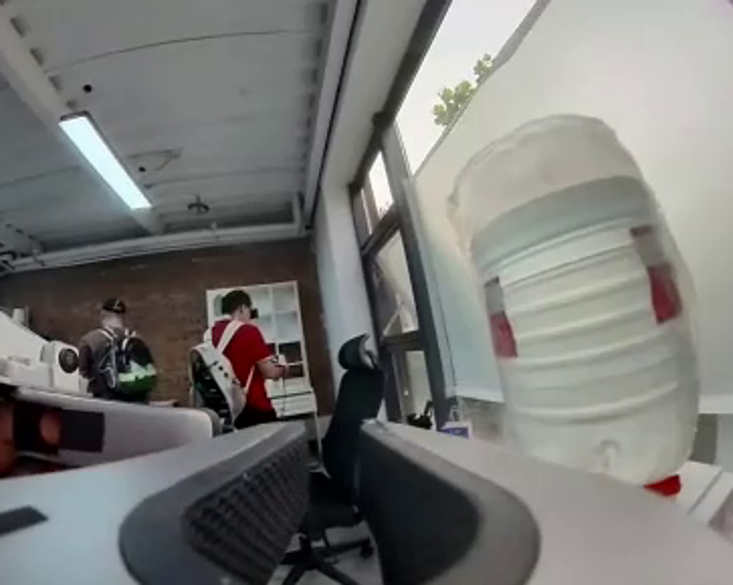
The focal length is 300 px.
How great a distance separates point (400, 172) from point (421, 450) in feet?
6.207

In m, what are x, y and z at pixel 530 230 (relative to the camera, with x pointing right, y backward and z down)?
(0.179, -0.314, -0.065)

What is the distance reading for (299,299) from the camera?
3354 millimetres

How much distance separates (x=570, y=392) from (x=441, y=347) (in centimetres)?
139.2

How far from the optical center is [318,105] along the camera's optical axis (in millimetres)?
1831

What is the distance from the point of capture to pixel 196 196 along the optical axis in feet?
9.095

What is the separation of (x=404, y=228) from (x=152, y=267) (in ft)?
9.947

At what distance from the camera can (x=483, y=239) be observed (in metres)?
0.371

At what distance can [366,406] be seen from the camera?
128.6 centimetres

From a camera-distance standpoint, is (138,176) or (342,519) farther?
(138,176)

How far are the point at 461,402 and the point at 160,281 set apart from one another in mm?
3327

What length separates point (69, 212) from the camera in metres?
2.229

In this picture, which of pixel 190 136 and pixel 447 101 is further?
pixel 190 136

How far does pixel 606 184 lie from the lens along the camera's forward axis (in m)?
0.270

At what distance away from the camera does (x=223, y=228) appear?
3.015 m

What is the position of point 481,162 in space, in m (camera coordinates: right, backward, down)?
(0.148, -0.359, -0.161)

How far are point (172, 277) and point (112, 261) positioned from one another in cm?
85.5

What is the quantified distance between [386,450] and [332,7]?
1.877 m

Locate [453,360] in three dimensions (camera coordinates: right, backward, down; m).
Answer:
(0.473, -1.641, 0.367)

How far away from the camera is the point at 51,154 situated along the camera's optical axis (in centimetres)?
150.3

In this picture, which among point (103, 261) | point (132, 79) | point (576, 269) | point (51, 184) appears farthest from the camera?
point (103, 261)

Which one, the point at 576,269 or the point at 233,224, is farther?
the point at 233,224

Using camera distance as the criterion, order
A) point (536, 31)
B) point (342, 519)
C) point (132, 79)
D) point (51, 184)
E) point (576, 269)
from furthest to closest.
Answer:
point (51, 184) > point (132, 79) > point (342, 519) > point (536, 31) > point (576, 269)
